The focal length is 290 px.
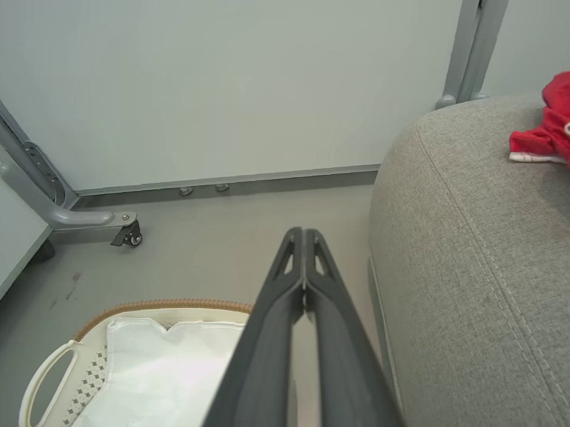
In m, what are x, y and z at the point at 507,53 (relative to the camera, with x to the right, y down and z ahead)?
(0.425, -0.307, 0.527)

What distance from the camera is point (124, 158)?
0.72 meters

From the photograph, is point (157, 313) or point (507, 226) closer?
point (507, 226)

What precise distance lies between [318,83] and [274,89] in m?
0.09

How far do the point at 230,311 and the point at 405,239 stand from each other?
26.1cm

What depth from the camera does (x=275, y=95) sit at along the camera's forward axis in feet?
1.99

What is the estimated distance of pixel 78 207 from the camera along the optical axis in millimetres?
847

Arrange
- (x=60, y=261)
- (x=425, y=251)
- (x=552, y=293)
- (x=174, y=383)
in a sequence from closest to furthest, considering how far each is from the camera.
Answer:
(x=552, y=293) → (x=425, y=251) → (x=174, y=383) → (x=60, y=261)

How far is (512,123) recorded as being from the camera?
281 millimetres

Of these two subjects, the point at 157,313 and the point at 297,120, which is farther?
the point at 297,120

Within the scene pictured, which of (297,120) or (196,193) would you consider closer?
(297,120)

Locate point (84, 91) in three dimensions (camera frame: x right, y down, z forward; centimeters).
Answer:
(-41.9, -25.7, 60.5)

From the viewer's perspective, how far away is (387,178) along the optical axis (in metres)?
0.37

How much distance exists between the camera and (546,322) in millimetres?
164

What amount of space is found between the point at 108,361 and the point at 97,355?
21 millimetres

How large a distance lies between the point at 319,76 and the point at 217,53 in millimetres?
203

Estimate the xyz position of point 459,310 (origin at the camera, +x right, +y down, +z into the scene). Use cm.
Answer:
(12.8, 7.2, 20.8)

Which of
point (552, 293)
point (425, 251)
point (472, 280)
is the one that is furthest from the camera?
point (425, 251)

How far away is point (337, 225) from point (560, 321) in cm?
52.7

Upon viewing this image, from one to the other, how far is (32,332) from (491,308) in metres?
0.79

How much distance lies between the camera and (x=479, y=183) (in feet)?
0.81

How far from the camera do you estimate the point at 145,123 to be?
0.66 m

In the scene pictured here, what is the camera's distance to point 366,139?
2.192 ft
